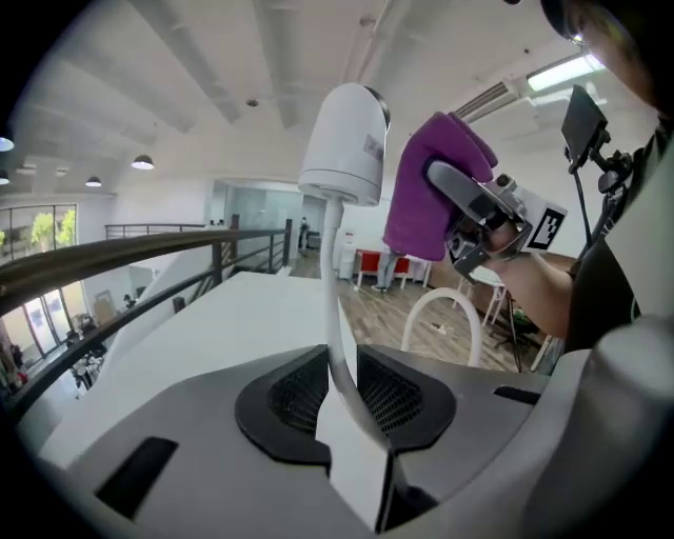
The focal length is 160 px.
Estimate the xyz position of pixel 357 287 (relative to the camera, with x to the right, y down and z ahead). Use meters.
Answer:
(0.319, 0.427, 3.342)

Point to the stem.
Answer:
[335, 306]

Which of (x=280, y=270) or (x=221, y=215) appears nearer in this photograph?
(x=280, y=270)

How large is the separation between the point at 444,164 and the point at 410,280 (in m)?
4.560

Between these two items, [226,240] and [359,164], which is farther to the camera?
[226,240]

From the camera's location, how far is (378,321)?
87.21 inches

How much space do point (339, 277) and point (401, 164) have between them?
12.440 ft

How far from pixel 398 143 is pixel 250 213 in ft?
16.512

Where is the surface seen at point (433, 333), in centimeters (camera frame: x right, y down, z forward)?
(128.1, 92.6, 198.6)

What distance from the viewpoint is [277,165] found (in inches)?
137.21

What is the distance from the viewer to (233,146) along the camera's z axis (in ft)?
9.899

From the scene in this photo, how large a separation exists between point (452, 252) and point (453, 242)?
13 millimetres

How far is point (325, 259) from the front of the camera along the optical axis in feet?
0.469

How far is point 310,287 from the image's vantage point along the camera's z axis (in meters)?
0.888

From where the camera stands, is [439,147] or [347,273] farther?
[347,273]

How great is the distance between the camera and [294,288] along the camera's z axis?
83.5 cm

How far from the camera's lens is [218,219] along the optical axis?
4.526 metres

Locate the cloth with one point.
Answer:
[421,200]

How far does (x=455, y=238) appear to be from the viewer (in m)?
0.180
